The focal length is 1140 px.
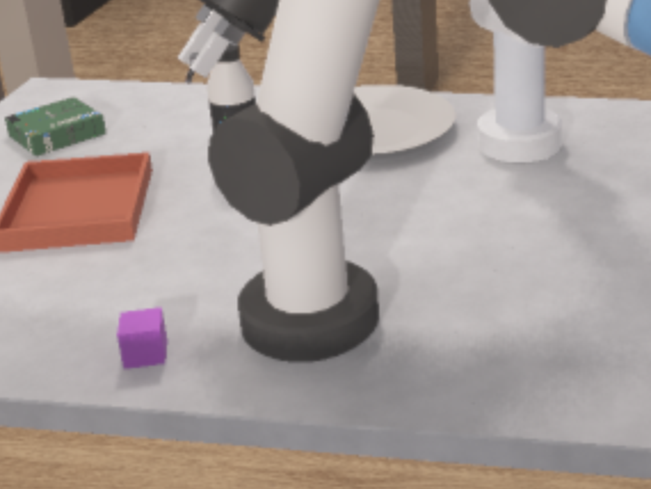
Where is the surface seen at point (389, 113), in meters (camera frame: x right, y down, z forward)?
(0.078, -0.162, 1.405)

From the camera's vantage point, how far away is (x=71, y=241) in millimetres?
1187

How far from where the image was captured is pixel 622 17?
70.8 centimetres

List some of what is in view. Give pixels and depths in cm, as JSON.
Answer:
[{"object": "tray", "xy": [74, 202], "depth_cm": 126.8}, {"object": "box", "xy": [55, 126], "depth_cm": 139.0}, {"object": "cube", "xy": [142, 339], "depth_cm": 98.5}]

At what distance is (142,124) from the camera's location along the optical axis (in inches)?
56.79

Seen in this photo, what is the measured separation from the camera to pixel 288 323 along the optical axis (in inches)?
38.23

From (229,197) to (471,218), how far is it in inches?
12.66

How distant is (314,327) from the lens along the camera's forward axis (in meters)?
0.963

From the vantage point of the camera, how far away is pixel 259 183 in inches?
35.86

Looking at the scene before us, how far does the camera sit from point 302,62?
84.7 centimetres

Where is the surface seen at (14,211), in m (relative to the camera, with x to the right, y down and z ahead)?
(-0.323, -0.037, 1.251)

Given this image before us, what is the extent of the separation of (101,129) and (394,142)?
360 mm

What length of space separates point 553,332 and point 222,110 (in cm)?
47.4

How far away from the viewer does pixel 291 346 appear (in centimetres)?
97.0
